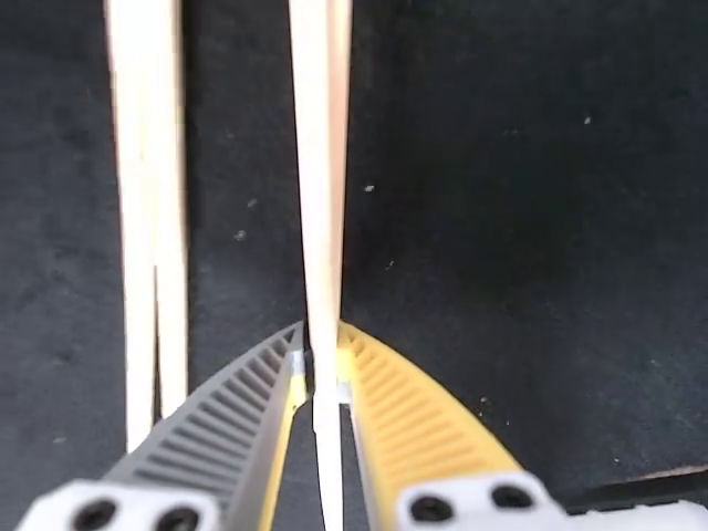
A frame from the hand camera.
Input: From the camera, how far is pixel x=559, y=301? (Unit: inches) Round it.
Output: 5 in
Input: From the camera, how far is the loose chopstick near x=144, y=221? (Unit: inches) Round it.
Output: 5 in
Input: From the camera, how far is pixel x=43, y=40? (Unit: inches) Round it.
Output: 4 in
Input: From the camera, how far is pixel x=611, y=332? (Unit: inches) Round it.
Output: 5 in
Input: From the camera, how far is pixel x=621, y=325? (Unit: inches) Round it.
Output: 5 in
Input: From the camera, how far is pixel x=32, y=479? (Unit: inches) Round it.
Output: 7 in
